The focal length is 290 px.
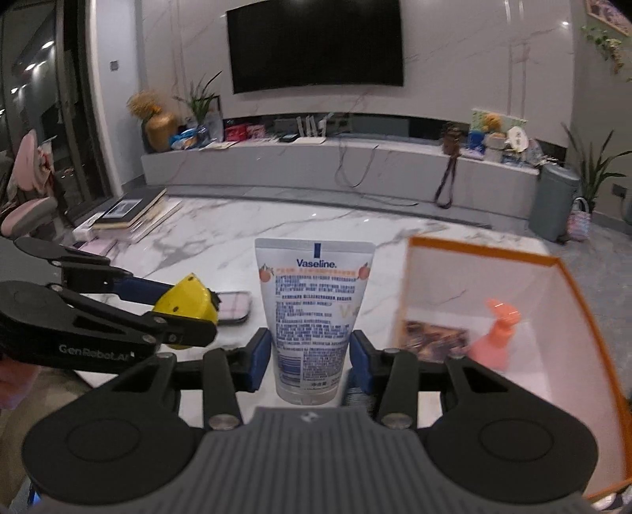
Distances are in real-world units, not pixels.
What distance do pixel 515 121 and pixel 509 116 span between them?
0.169ft

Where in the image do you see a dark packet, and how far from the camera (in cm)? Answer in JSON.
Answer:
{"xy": [434, 339], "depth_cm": 31.7}

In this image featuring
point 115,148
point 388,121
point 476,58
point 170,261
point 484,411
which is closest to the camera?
point 484,411

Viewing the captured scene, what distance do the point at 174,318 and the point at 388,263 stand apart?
1.323 feet

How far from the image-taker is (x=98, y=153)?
81.79 inches

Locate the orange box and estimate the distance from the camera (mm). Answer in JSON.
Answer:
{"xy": [565, 285], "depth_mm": 256}

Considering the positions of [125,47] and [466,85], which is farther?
[125,47]

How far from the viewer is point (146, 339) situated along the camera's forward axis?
11.4cm

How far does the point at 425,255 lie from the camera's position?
0.341m

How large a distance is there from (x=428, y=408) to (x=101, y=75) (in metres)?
3.044

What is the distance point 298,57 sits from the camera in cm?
155.7

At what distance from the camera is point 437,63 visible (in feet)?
4.472

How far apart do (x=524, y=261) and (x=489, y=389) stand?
320 millimetres

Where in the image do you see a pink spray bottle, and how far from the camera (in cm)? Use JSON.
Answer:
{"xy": [493, 336], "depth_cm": 25.0}

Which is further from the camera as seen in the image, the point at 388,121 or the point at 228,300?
the point at 388,121

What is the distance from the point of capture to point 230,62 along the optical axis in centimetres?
169.6

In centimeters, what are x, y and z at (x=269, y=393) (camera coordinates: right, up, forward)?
(-4.5, -13.9, 30.4)

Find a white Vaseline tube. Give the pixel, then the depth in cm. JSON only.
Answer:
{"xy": [311, 316], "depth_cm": 11.7}

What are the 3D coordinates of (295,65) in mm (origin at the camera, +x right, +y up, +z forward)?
(-97, 1299, 1598)

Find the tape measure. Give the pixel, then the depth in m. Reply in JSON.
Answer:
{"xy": [185, 304], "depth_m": 0.190}

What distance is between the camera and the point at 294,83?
5.516 ft

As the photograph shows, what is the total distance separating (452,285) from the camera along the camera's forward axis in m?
0.352
